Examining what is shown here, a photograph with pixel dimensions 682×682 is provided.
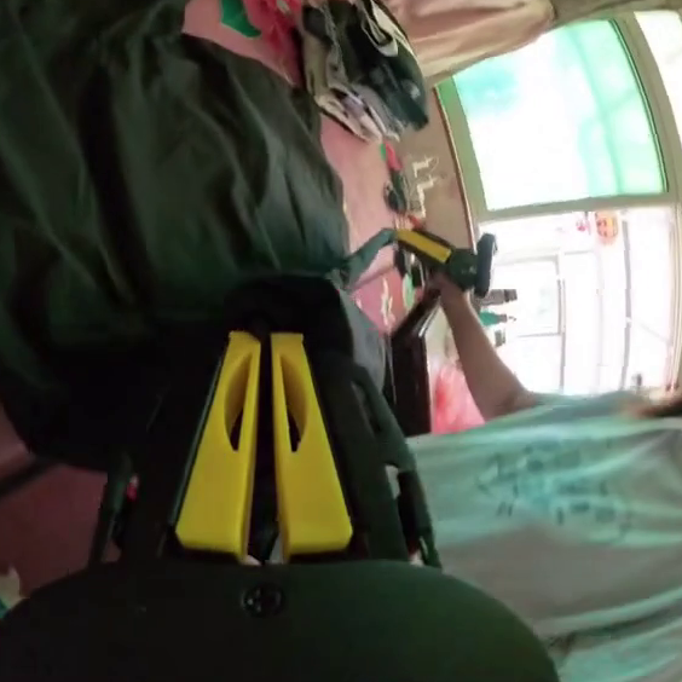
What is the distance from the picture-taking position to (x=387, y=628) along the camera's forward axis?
4.4 cm

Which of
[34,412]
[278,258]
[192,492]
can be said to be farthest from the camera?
[278,258]

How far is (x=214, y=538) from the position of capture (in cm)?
5.8

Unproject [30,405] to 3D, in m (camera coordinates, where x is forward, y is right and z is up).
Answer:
(0.201, -0.254, -0.056)

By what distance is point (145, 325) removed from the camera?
1.026 ft

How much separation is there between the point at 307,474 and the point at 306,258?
22.26 inches

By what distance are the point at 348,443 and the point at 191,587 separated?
0.050 m

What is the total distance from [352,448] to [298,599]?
1.61 inches

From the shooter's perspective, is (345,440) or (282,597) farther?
(345,440)

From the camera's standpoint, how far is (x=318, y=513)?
6.8 cm

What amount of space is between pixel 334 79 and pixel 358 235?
0.415 metres

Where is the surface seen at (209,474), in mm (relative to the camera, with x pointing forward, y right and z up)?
(70, -29, -31)

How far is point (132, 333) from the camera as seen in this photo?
0.963ft

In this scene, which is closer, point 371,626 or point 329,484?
point 371,626

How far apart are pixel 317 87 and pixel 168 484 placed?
36.04 inches

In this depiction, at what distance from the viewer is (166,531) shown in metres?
0.056

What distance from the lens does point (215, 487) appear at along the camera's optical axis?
6.8cm

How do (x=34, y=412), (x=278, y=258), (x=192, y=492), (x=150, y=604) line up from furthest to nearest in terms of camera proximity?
(x=278, y=258) → (x=34, y=412) → (x=192, y=492) → (x=150, y=604)

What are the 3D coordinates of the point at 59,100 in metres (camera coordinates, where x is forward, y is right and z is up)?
(0.217, -0.277, 0.257)

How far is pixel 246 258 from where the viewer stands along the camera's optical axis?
1.542 ft

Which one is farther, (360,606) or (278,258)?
(278,258)

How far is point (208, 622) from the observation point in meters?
0.040

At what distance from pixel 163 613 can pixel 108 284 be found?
1.091 feet
